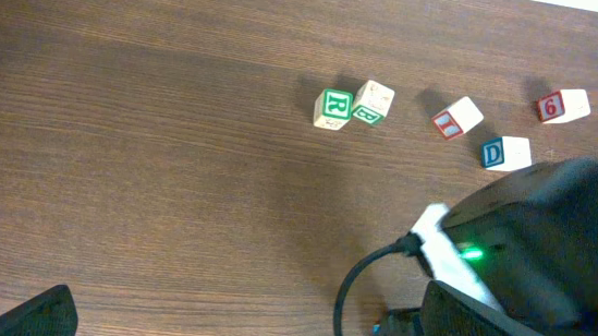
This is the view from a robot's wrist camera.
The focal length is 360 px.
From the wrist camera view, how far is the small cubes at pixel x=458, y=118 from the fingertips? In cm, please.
36.4 centimetres.
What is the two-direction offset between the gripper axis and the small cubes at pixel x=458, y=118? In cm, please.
21.8 centimetres right / 3.5 centimetres down.
